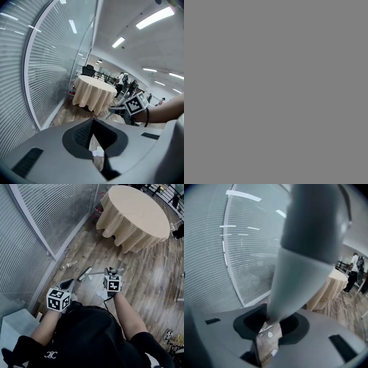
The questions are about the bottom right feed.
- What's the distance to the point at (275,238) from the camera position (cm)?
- It's roughly 77.4 centimeters from the lens.
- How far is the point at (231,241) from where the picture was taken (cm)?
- Close to 36.9 centimeters.
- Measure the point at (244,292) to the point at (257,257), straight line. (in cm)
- ~52.5 centimeters
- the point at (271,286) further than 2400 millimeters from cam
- no
